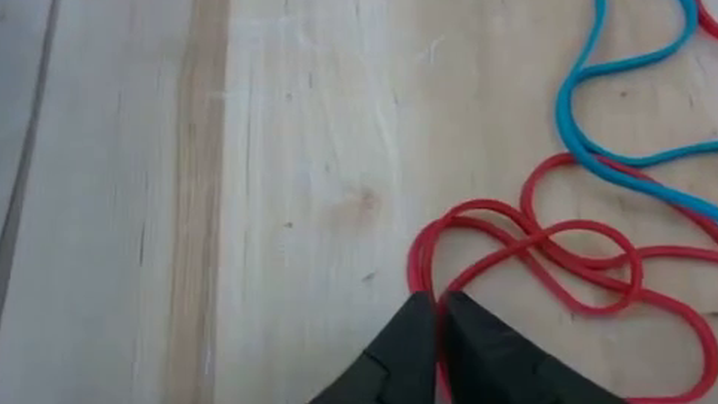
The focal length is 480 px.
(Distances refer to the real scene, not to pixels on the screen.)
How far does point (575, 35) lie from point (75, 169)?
13.9cm

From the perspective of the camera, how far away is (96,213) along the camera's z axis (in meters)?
0.116

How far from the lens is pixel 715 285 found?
11.1 cm

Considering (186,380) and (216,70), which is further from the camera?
(216,70)

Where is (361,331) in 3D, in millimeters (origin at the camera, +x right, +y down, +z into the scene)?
(1, 29, 106)

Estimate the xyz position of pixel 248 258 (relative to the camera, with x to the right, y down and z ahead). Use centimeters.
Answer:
(-2.5, 1.3, 11.3)

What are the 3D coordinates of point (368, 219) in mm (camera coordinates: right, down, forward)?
(3, 4, 116)

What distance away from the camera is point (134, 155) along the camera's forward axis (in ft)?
0.400

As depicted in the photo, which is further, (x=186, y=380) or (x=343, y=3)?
(x=343, y=3)

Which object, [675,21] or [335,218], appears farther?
[675,21]

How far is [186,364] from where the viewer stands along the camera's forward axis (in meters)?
0.104

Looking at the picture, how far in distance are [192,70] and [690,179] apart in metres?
0.135

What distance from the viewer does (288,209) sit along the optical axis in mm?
117

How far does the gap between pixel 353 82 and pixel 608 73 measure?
7.3cm

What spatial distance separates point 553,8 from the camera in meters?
0.143

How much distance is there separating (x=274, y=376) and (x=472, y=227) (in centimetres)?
5.7

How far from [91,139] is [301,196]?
53 millimetres

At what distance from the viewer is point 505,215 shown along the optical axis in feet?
0.381

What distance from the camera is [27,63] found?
13.1 cm

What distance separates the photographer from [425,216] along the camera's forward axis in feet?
0.384

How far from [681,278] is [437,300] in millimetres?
62
